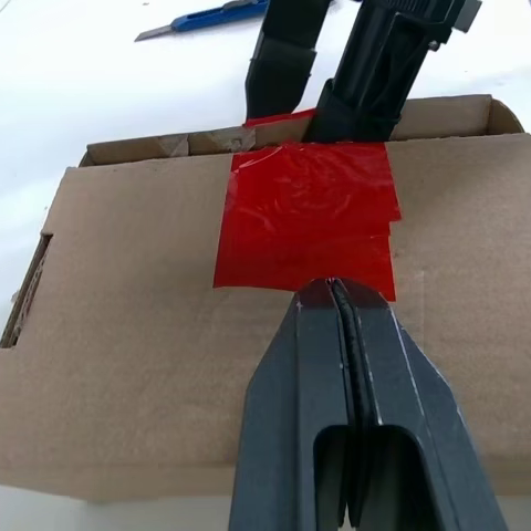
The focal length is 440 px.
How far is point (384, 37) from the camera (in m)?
0.124
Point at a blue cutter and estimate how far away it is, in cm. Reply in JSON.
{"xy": [231, 16], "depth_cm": 30.6}
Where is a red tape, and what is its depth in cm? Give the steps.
Pixel: (311, 209)
Edge pixels: (225, 210), (388, 222)
Size in pixels = sqrt((388 - 225)^2 + (222 - 210)^2) = 163 px
True size ≈ 4.6 cm
Depth = focal length * true size / size in pixels = 440 * 4.6 / 163 = 12.4 cm
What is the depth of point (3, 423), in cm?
9.3
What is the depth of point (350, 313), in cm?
7.2
